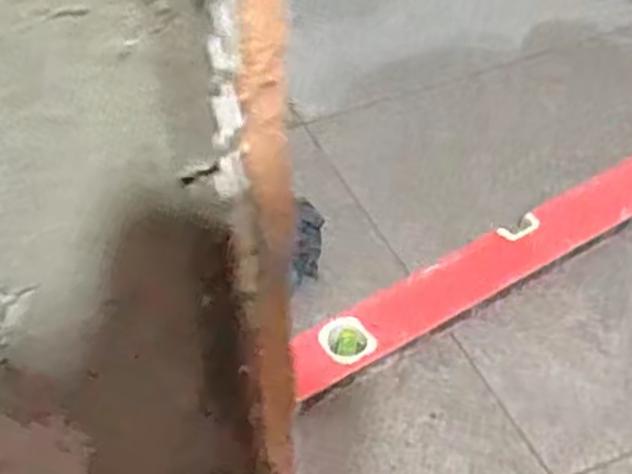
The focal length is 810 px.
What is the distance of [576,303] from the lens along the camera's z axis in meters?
0.794

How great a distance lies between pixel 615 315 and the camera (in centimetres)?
79.0

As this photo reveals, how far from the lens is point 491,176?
3.068 feet

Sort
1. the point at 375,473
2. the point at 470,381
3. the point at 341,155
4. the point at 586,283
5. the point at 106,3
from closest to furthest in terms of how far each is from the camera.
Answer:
the point at 106,3 → the point at 375,473 → the point at 470,381 → the point at 586,283 → the point at 341,155

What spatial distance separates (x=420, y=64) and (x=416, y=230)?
32.0 cm

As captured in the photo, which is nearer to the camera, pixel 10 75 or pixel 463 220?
pixel 10 75

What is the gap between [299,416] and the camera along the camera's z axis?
2.264ft

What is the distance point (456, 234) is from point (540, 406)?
217 mm

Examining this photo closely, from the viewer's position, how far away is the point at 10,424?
186mm

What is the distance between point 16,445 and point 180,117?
102 mm

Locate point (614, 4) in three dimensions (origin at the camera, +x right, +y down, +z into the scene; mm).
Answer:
(416, -327, 1214)

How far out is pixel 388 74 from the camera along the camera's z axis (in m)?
1.085

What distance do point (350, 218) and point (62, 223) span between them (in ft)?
2.430

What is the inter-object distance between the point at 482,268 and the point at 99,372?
650 millimetres

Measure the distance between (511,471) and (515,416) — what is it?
0.054 meters

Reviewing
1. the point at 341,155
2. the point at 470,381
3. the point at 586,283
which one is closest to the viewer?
the point at 470,381

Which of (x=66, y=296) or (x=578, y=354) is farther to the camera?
(x=578, y=354)

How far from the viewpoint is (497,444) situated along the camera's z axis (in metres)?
0.691

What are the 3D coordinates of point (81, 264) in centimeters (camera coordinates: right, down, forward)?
(-4.7, 0.5, 15.9)

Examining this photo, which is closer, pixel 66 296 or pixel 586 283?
pixel 66 296

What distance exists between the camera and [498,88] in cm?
106.7

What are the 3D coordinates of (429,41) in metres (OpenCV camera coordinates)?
(0.153, -0.270, 1.155)

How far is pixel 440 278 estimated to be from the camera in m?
0.781
